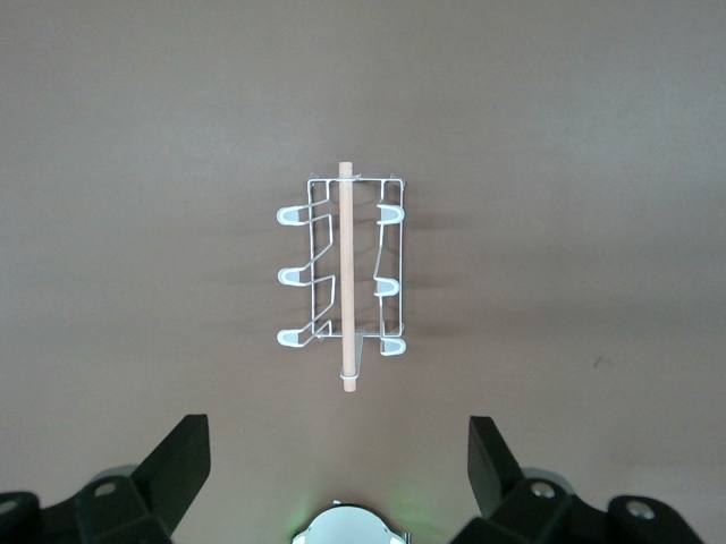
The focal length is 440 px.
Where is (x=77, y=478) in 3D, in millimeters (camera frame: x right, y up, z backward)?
(-487, -341, -735)

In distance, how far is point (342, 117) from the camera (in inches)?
23.73

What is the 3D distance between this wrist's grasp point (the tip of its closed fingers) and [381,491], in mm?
623

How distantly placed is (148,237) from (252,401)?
0.297 meters

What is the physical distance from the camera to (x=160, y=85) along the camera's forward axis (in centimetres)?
60.4

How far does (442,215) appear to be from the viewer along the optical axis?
2.044ft

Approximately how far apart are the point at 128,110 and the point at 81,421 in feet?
1.636

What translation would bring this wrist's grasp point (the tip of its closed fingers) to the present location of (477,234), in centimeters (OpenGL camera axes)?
(16.7, 12.3, -46.2)

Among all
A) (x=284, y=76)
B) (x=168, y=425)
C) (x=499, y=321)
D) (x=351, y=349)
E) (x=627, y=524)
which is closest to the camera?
(x=627, y=524)

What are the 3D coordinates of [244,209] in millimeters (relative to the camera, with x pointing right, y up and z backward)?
(-176, 98, -633)

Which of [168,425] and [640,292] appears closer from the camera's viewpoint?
[640,292]

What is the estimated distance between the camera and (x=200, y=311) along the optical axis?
2.188 feet

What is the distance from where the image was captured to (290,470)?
0.715m

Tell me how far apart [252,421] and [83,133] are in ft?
1.623

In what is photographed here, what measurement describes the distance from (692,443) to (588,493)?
176mm

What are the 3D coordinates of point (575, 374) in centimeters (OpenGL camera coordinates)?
(31.6, -14.8, -66.2)

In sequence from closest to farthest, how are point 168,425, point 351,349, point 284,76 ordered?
point 351,349
point 284,76
point 168,425

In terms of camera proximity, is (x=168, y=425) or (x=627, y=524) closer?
(x=627, y=524)

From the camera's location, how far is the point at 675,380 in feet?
2.156

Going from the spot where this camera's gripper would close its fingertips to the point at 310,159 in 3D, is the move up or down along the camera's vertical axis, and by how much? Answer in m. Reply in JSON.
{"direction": "up", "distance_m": 0.227}

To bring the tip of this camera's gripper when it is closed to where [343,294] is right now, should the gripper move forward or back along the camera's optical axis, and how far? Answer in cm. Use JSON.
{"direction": "forward", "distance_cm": 30.3}

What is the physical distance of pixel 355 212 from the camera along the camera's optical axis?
2.050ft

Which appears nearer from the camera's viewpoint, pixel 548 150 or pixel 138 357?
pixel 548 150

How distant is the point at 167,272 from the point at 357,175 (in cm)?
32.0

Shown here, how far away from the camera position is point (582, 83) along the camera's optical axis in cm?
58.1

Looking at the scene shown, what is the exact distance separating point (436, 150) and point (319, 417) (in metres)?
0.441

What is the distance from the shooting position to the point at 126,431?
71.3 centimetres
